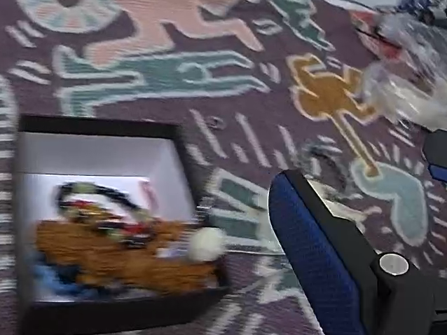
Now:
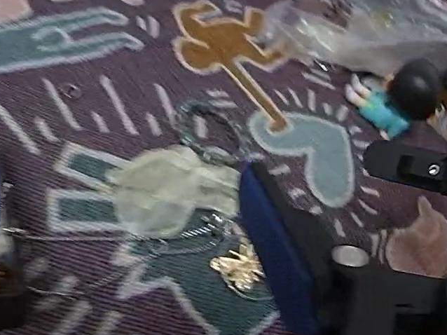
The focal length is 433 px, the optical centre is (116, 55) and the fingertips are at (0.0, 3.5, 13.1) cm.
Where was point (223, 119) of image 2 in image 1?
[333, 162]
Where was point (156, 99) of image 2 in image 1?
[281, 138]
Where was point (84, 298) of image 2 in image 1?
[234, 301]
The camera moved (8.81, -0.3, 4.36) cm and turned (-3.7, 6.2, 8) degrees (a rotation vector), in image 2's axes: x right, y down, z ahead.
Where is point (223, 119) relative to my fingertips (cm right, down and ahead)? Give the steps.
In image 1: (333, 162)
Lens distortion: too large to triangulate
Depth ~ 34.9 cm
Right of the camera ~ 8.9 cm
Down from the camera ~ 5.3 cm
From the fingertips = (right, down, depth) - fingertips = (8.9, 5.3, 34.9) - (0.0, 3.5, 13.1) = (8.9, 1.8, 21.8) cm
Is that point where the fingertips would close? no
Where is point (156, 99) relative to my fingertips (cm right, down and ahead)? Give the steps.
In image 1: (281, 138)
Lens distortion: too large to triangulate
Depth ~ 35.6 cm
Right of the camera = (x - centre x) * depth / focal length = (156 - 116) * 35.6 / 433 = 3.3 cm
Down from the camera = (y - centre y) * depth / focal length = (99 - 55) * 35.6 / 433 = 3.6 cm
From the fingertips = (right, down, depth) - fingertips = (3.3, 3.6, 35.6) - (0.0, 3.5, 13.1) = (3.3, 0.1, 22.5) cm
Is that point where the fingertips would close? no
